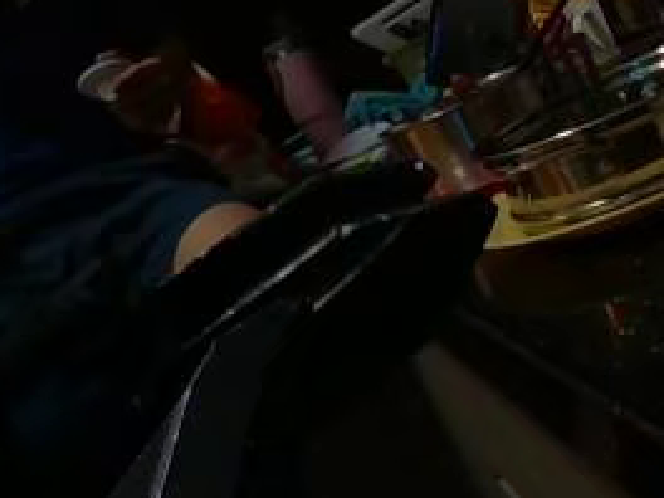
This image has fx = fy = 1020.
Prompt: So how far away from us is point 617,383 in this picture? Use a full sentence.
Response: In this image, the depth of point 617,383 is roughly 0.33 m.

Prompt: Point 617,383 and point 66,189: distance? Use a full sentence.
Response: The segment joining point 617,383 and point 66,189 has a length of 0.99 m.

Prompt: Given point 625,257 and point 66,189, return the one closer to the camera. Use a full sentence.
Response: When point 625,257 and point 66,189 are compared by distance to the camera, the closer is point 625,257.

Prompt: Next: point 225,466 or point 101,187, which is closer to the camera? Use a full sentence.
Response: Measured from the camera, the closer of point 225,466 and point 101,187 is point 225,466.

